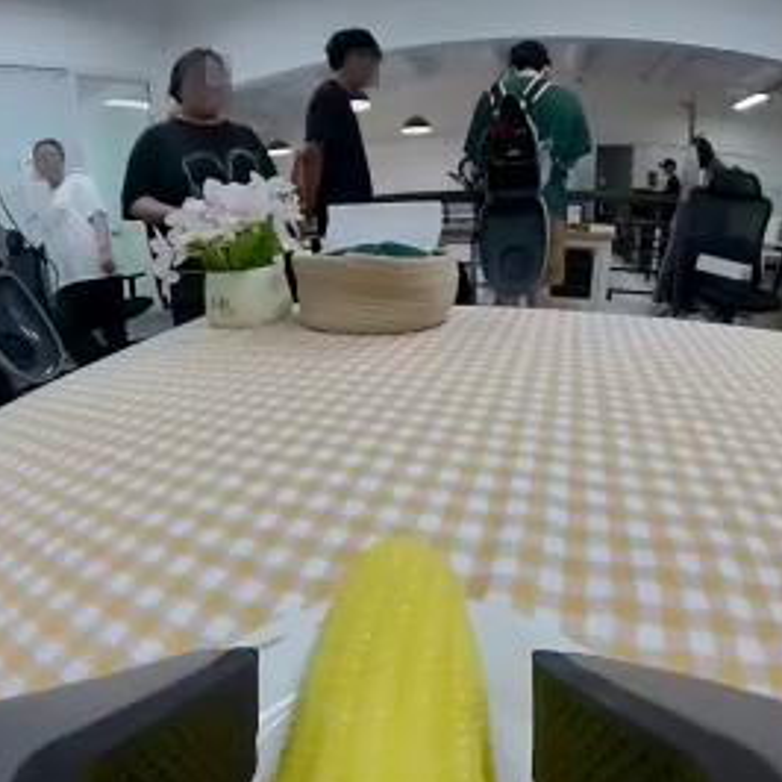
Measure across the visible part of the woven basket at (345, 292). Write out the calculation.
True span ≈ 18.3 cm
Opposite edges: (298, 293), (454, 293)
Span in the image = 454 - 298 = 156 px
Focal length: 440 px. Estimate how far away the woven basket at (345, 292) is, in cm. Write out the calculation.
Depth = focal length × true span / span in the image = 440 × 18.3 / 156 = 51.6 cm
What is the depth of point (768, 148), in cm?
365.6
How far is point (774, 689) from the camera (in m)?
0.11
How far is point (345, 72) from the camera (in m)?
1.60
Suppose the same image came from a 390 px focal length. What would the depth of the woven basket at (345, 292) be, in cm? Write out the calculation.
Depth = focal length × true span / span in the image = 390 × 18.3 / 156 = 45.8 cm
